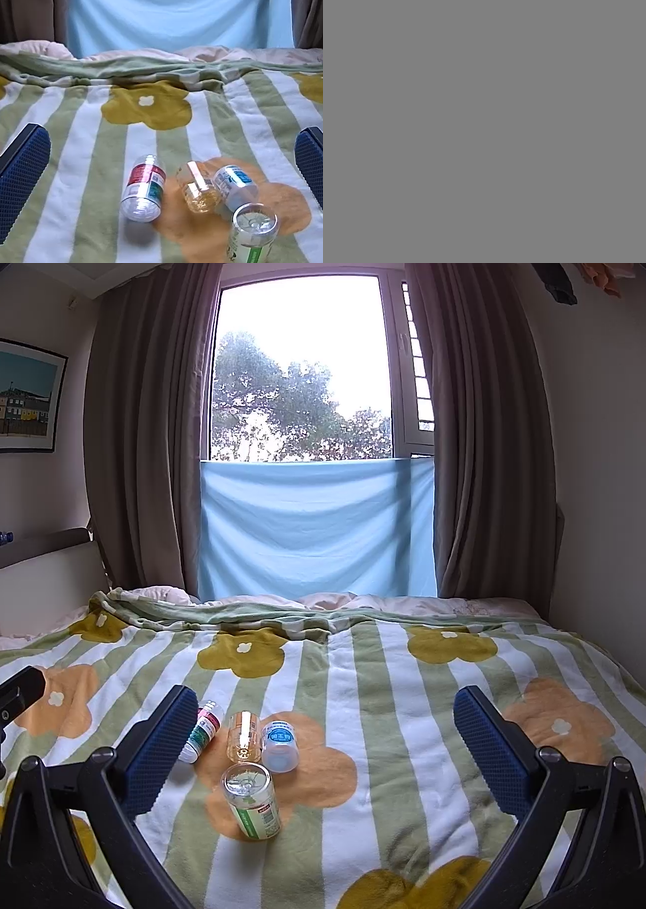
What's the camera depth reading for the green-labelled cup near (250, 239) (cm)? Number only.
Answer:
33.6
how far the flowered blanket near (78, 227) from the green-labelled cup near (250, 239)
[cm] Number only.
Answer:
27.8
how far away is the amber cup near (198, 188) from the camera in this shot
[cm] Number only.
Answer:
49.1
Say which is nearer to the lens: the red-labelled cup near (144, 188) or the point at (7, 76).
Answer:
red-labelled cup near (144, 188)
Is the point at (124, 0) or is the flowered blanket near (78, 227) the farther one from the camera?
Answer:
point at (124, 0)
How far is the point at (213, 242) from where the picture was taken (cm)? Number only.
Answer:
44.6
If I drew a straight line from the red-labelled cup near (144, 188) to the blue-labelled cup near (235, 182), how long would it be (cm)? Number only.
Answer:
14.9
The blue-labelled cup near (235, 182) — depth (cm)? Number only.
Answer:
47.9
